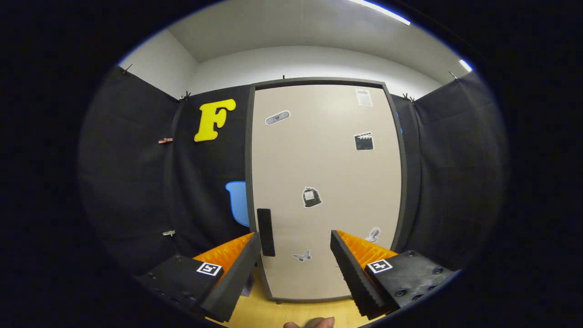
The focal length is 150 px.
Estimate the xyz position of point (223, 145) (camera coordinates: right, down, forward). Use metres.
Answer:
(-0.437, -0.175, 0.833)

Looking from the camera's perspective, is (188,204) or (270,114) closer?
(270,114)

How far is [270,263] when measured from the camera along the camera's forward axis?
33.3 centimetres

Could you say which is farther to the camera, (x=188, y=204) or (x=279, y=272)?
(x=188, y=204)

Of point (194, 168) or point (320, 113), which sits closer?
point (320, 113)

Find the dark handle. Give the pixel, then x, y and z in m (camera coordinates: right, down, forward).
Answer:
(266,231), at (-0.070, 0.174, 0.334)

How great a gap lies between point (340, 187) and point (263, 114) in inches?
10.72

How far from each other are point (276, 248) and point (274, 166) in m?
0.237

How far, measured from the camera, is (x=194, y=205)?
75.0 centimetres

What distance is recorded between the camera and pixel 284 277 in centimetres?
32.9

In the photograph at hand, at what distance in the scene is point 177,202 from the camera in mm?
733

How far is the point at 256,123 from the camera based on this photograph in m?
0.345

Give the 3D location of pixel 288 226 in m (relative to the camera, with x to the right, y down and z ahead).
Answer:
(-0.014, 0.153, 0.329)

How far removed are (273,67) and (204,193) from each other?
1177 mm

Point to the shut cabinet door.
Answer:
[325, 182]

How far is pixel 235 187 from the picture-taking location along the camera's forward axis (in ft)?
2.573

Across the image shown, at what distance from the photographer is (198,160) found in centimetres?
80.5

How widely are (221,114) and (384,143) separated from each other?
96.3cm

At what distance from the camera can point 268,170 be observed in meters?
0.337
